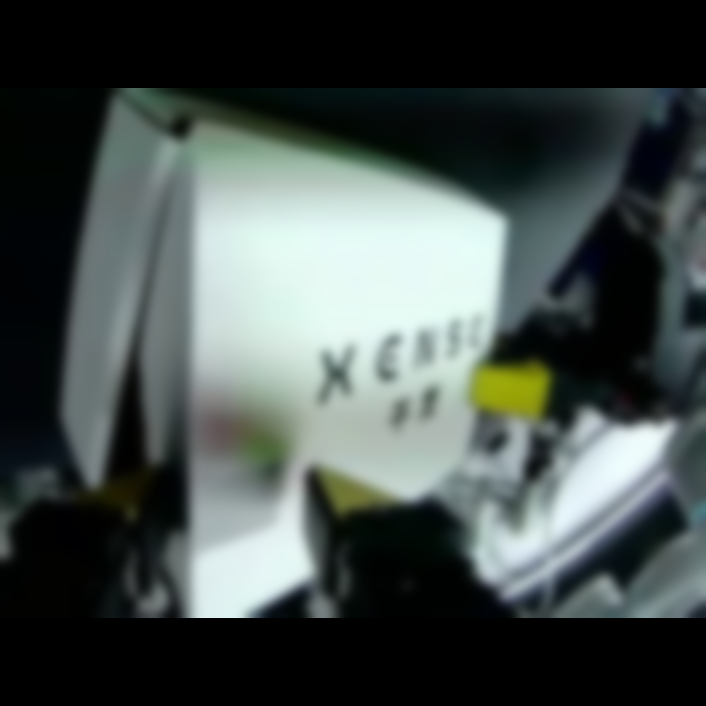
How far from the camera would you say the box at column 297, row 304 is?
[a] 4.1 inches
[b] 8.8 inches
a
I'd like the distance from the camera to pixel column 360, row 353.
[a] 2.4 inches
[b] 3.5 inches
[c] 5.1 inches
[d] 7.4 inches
c
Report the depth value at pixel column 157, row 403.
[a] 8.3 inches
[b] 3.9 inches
b
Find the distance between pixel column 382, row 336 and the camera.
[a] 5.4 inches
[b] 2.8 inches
a
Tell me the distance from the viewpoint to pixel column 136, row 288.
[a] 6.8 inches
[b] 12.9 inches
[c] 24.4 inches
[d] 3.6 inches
d
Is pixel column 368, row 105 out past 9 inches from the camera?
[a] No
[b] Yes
a
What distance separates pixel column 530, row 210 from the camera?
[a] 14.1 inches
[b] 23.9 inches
a
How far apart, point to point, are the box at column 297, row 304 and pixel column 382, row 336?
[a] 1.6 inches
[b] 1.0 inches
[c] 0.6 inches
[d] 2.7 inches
a
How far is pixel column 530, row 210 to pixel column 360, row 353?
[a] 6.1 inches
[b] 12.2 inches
b
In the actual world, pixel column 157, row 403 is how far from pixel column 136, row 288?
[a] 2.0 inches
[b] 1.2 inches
b
